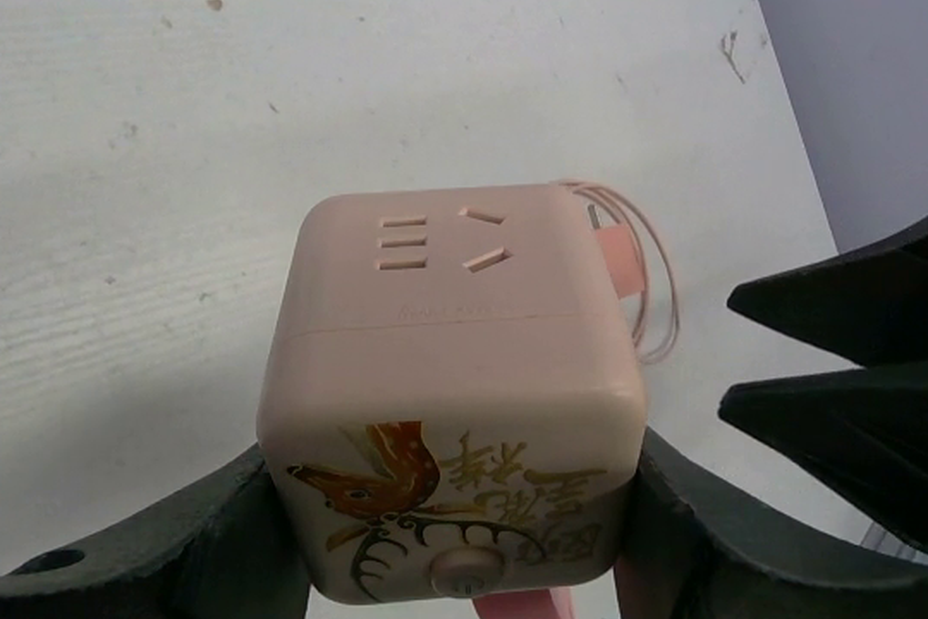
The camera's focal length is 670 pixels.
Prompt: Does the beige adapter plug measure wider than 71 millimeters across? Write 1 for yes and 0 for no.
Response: 0

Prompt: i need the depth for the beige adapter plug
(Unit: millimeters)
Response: Roughly 91 millimeters.

